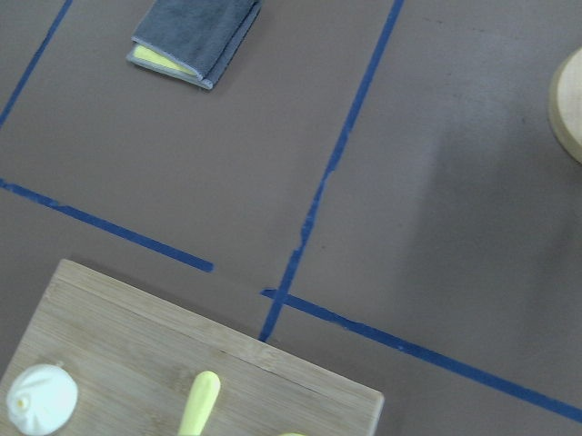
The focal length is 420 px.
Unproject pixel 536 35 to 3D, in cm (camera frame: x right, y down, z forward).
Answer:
(24.3, -18.0, 41.7)

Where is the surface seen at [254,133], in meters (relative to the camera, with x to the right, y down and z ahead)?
(-0.040, -0.088, 0.440)

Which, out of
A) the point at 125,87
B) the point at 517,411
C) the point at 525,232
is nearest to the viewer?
the point at 517,411

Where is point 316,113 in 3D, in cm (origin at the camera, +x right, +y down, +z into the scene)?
(2.5, -10.7, 43.4)

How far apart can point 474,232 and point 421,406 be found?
6.13 inches

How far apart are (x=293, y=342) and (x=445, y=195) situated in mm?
193

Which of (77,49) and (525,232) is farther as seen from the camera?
(77,49)

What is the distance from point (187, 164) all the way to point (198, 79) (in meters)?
0.096

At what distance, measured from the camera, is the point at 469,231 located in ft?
1.233

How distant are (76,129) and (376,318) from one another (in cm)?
38.8

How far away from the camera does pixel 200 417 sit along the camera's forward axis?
349 millimetres

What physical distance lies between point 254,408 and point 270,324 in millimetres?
71

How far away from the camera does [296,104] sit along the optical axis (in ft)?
1.445

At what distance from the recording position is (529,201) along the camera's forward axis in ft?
1.227

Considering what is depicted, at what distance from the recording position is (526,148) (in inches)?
15.26

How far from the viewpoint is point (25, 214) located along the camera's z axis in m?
0.461

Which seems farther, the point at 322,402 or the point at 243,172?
the point at 243,172

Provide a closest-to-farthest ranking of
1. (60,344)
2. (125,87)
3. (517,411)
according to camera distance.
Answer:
1. (517,411)
2. (60,344)
3. (125,87)

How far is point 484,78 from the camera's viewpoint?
413 millimetres

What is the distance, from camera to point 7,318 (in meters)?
0.429

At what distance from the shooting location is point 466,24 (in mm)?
433

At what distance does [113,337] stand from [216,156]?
0.202 metres
